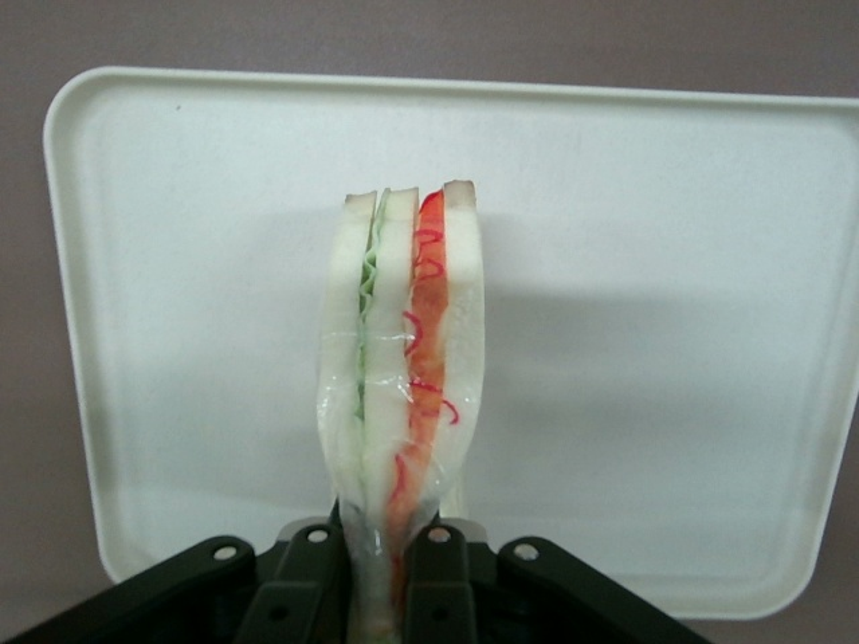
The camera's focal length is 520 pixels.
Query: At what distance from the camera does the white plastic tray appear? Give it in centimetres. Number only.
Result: 25
